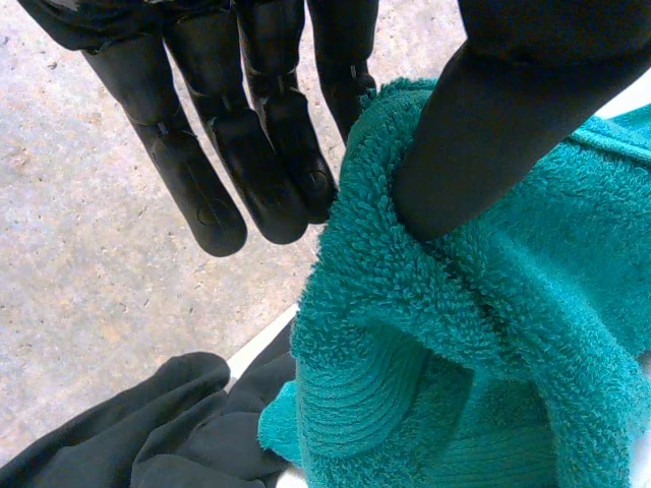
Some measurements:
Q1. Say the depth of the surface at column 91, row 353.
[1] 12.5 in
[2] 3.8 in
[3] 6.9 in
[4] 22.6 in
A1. 4

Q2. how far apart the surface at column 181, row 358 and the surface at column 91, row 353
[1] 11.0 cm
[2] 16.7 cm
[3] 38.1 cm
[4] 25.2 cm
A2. 4

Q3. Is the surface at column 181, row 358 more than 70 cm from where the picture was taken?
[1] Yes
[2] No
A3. 2

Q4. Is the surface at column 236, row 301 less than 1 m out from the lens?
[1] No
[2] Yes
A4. 2

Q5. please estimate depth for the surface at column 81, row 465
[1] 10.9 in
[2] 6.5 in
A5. 1

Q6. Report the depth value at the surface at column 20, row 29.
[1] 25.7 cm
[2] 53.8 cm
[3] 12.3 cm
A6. 2

